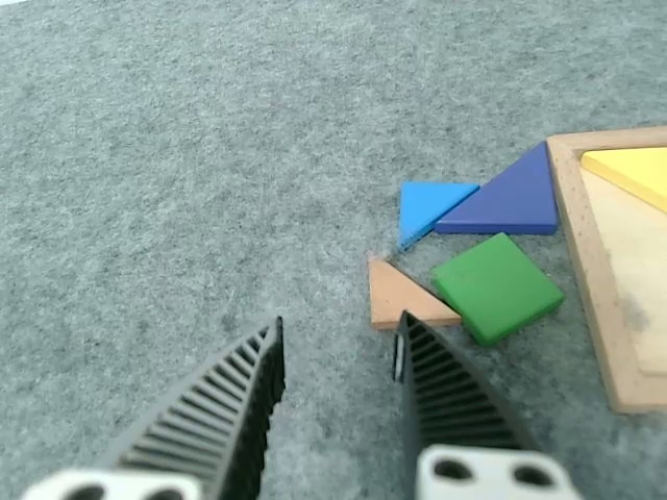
- Looking at this photo, is the point at (430, 91) farther from the camera than the blue triangle at (427, 203)?
- yes
- Looking at this photo, is the point at (389, 428) farther from the camera than the point at (229, 66)?
- no
- Looking at this photo, is the point at (235, 375) farther from the camera than the point at (93, 385)?
- no
- Looking at this photo, is the point at (71, 277) farther from the camera than the point at (536, 427)?
- yes
- The point at (536, 427) from the blue triangle at (427, 203), distance? In metres, please. Tell me briefly.
- Close to 0.091m.
